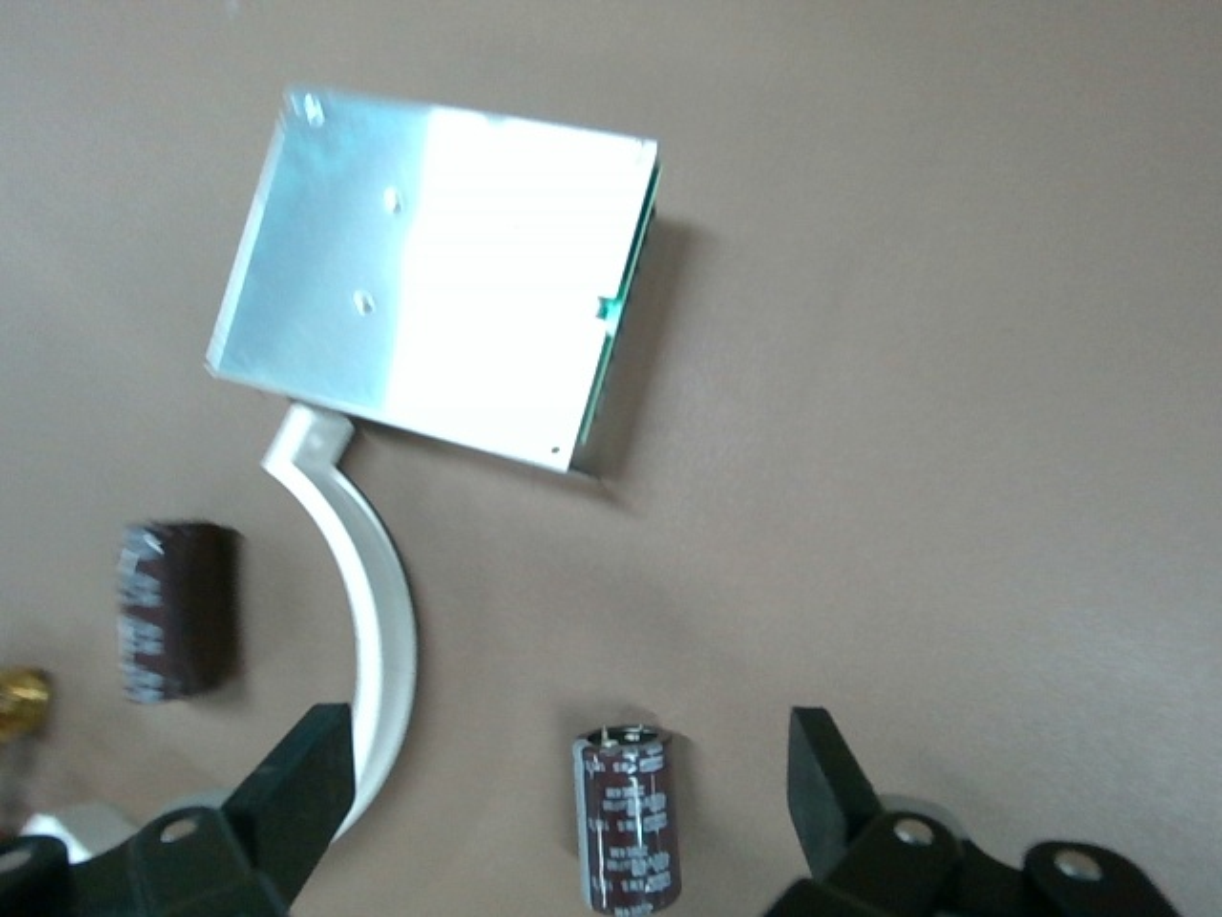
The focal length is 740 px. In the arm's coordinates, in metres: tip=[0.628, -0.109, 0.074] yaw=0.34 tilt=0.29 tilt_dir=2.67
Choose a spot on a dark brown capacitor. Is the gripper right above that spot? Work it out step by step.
Dark brown capacitor: at (625, 826)
Going straight down, the gripper lands at: (635, 686)
Error right in the image ≈ 0.002 m
Error up in the image ≈ -0.035 m
Image right, in the arm's axes = (cos(yaw), sin(yaw)) = (cos(0.34), sin(0.34)) = (0.943, 0.333)
Image up, in the arm's axes = (-sin(yaw), cos(yaw)) = (-0.333, 0.943)
Move = error right × image right + error up × image up = 0.002 × (0.943, 0.333) + (-0.035) × (-0.333, 0.943) = (0.014, -0.032) m
New position = tip + move = (0.628, -0.109) + (0.014, -0.032) = (0.642, -0.141) m
Distance to move = √(0.014² + (-0.032)²) = 0.035 m
Lined up (within 0.02 m)? 0.035 ≥ 0.02, so no
